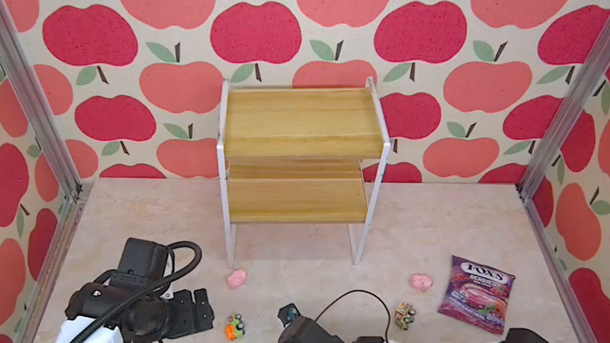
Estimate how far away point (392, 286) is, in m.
1.046
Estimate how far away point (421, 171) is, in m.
1.249
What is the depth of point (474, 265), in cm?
105.4
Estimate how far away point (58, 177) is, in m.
1.218
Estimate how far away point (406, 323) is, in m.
0.965
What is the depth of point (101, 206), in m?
1.195
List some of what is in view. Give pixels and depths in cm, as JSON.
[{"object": "wooden two-tier shelf", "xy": [289, 156], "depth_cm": 81.9}, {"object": "purple candy bag", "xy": [475, 293], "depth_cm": 99.8}, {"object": "pink pig toy near shelf", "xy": [236, 280], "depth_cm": 102.9}, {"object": "orange green toy car", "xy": [234, 329], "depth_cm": 95.2}, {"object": "multicolour toy car", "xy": [404, 314], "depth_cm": 97.0}]
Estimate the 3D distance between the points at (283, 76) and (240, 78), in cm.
9.4
